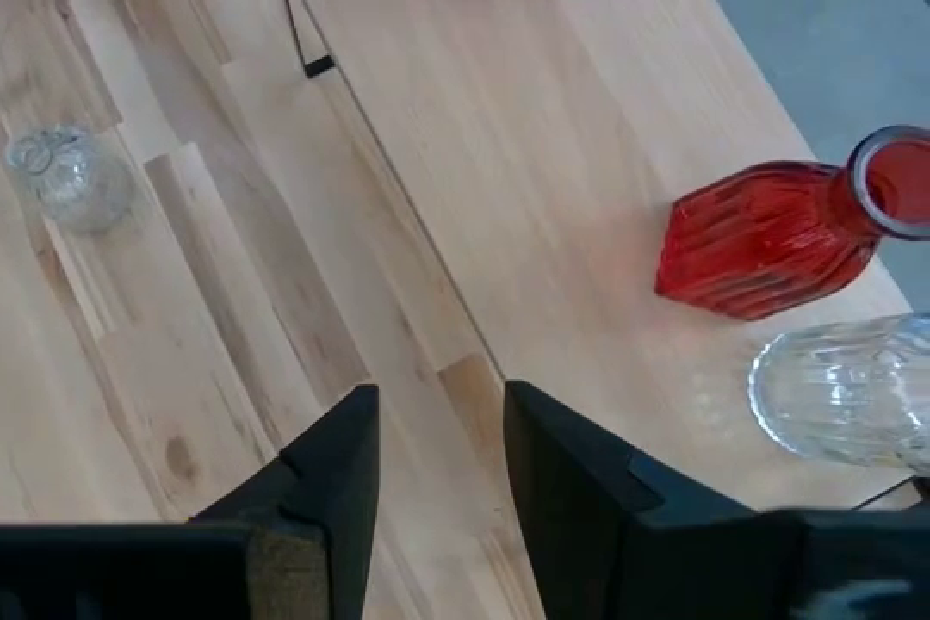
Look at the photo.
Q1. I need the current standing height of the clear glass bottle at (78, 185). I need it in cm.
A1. 7.2

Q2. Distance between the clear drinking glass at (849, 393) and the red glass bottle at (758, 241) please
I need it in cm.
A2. 7.5

